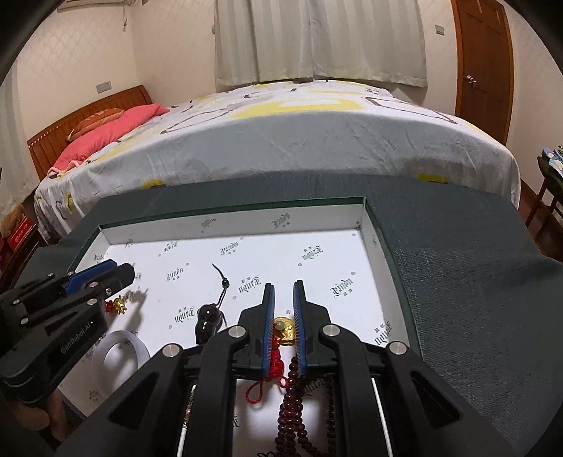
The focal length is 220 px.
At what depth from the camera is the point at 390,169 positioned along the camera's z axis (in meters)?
0.318

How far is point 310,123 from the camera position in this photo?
31.1 centimetres

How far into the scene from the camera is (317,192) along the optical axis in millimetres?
284

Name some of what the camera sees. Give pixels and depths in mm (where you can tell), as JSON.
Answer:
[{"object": "gold charm", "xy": [285, 328], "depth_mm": 130}, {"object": "dark red bead strand", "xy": [293, 393]}]

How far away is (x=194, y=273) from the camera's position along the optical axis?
0.594 feet

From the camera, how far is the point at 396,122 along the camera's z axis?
27.8cm

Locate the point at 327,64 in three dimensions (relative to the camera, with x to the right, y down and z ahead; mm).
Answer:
(315, -1264, 1178)

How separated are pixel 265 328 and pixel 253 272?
9.3 centimetres

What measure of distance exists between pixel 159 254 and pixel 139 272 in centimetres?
3.1

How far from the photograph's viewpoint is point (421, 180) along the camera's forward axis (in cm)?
29.1

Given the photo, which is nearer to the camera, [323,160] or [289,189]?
[289,189]

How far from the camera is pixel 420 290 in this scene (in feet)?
0.458

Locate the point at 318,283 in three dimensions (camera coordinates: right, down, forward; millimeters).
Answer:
(26, 36, 160)

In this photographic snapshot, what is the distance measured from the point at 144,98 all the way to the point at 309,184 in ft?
7.317

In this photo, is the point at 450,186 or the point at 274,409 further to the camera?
the point at 450,186

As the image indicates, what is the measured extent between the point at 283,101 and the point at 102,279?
53.3cm

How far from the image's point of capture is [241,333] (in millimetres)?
77

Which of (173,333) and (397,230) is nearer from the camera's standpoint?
(173,333)
